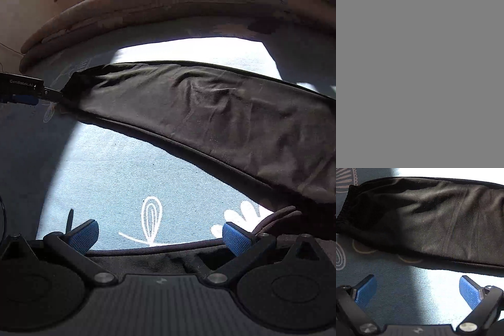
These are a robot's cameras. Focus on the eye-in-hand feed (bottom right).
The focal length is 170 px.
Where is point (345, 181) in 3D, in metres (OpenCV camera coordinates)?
(-0.178, -0.165, 0.353)

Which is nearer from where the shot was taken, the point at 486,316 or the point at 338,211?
the point at 486,316

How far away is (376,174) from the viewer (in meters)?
0.361

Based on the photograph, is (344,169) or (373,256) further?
(344,169)

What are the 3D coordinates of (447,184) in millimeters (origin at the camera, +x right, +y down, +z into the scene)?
(62, -147, 351)

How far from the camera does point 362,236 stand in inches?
11.06

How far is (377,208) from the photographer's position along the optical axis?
0.303 m

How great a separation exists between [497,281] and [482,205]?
0.525 feet

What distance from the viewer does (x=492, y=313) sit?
3.00 inches

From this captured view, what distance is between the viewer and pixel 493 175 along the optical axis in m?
0.380

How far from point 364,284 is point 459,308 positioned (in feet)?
0.573

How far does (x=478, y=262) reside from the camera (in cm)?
27.1

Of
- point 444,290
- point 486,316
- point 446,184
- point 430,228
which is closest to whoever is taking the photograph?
point 486,316

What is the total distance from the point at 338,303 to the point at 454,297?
20.2 cm

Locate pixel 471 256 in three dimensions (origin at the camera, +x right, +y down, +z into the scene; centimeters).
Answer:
(8.5, 0.7, 27.6)

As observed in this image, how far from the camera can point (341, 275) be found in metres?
0.260

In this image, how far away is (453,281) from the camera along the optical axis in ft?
0.869

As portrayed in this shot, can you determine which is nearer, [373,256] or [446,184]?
[373,256]

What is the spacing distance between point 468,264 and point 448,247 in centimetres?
4.4

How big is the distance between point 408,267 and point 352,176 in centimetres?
26.7

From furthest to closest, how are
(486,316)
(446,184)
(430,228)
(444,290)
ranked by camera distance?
(446,184) → (430,228) → (444,290) → (486,316)

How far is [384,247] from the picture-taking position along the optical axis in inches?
11.00

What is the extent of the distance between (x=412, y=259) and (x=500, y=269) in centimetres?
15.4
